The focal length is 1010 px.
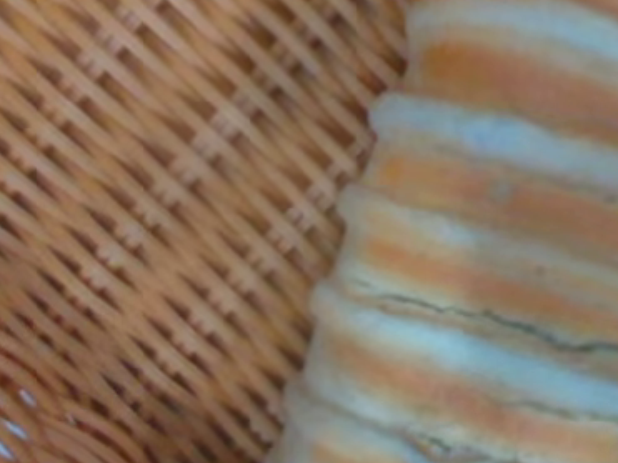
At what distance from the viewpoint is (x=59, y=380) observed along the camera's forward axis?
19.5 cm

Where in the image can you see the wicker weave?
(19, 222)

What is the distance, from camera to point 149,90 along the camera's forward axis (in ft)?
0.63

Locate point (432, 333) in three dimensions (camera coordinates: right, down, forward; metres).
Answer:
(0.019, 0.016, 0.155)

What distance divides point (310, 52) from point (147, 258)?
50 millimetres

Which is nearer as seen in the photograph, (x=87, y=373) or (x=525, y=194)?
(x=525, y=194)

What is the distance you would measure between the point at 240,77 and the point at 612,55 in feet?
0.23

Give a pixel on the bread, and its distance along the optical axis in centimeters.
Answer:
(533, 272), 15.3 centimeters

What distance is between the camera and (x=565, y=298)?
0.506 ft

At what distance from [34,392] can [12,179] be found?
1.62 inches

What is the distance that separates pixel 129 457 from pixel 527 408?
0.08 metres

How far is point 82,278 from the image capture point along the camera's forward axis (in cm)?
19.7

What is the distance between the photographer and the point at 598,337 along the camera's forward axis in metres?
0.16

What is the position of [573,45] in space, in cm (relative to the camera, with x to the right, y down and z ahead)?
(3.8, -2.6, 15.1)

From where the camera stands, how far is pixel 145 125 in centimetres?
19.3

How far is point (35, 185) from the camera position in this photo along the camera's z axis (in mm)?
193

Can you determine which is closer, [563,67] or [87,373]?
[563,67]

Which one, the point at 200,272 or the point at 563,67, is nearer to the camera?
the point at 563,67

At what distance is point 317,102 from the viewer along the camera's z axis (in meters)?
0.19
